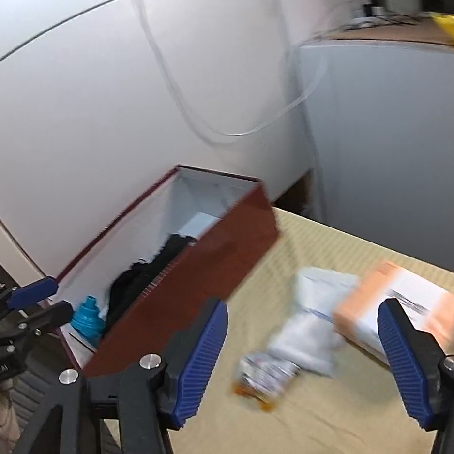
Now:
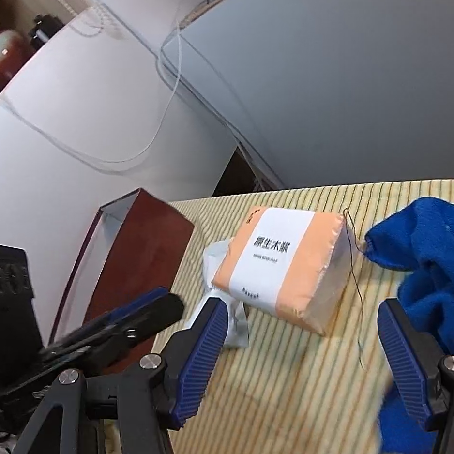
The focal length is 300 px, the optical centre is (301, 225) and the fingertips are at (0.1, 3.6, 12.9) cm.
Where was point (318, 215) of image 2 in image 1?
[447, 294]
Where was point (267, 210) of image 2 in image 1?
[403, 270]
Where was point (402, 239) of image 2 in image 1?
out of view
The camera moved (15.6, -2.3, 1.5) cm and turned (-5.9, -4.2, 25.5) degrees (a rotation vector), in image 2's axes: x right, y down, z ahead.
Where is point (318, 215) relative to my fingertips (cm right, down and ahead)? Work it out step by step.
In image 1: (447, 294)
Lens distortion: too large to triangulate
Estimated depth: about 23.2 cm
Right of the camera = (x - centre x) * depth / focal length = (318 - 301) * 23.2 / 300 = 1.3 cm
Down from the camera = (y - centre y) * depth / focal length = (215 - 225) * 23.2 / 300 = -0.8 cm
From the fingertips = (right, down, depth) - fingertips = (1.3, -0.8, 23.2) - (0.1, 3.6, 12.9) = (1.2, -4.4, 10.3) cm
Between the fingers? no
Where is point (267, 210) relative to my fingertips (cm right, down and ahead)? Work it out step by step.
In image 1: (403, 270)
Lens distortion: small
Corrected for the turn = (403, 270) rotated by (5.9, 4.2, -25.5) degrees = (430, 186)
Parallax in x = 430 - 267 = 163 px
Pixels from centre = 430 - 301 = 129 px
Depth = (focal length * move right - pixels from centre * move ahead) / parallax = (300 * 15.6 - 129 * 1.5) / 163 = (4680 - 193.5) / 163 = 4486.5 / 163 = 27.5 cm
Right of the camera = (x - centre x) * depth / focal length = (267 - 301) * 27.5 / 300 = -3.1 cm
Down from the camera = (y - centre y) * depth / focal length = (210 - 225) * 27.5 / 300 = -1.4 cm
From the fingertips = (right, down, depth) - fingertips = (-3.1, -1.4, 27.5) - (0.1, 3.6, 12.9) = (-3.2, -5.0, 14.6) cm
Between the fingers? no
